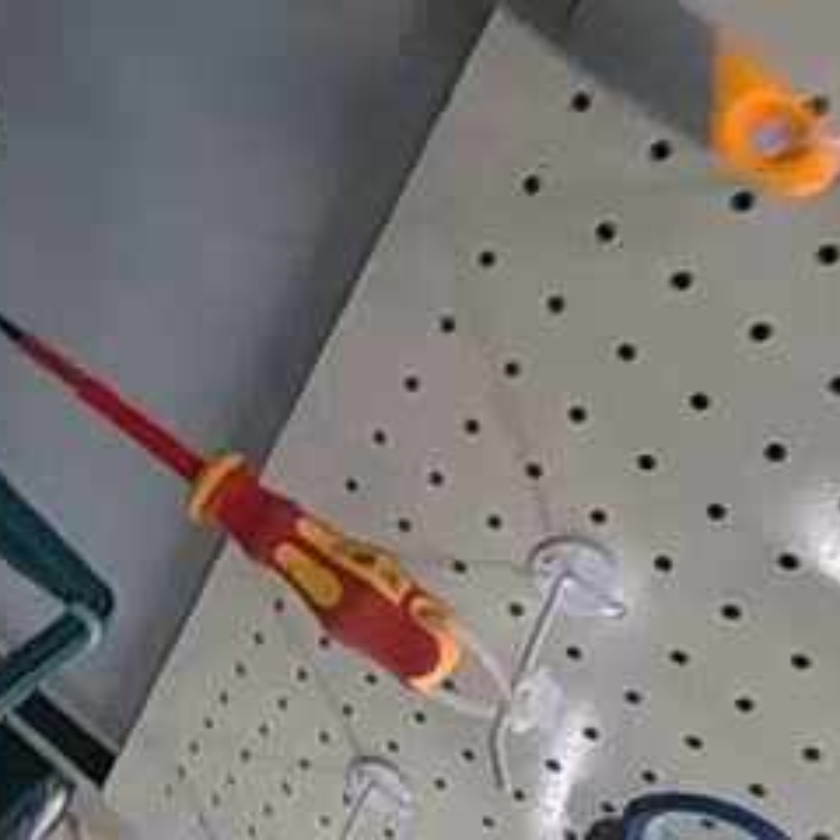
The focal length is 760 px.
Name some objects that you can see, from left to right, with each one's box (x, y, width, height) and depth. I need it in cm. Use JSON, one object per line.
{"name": "white pegboard hook", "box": [340, 756, 73, 84], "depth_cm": 39.0}
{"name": "white pegboard hook", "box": [528, 539, 98, 81], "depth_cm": 29.3}

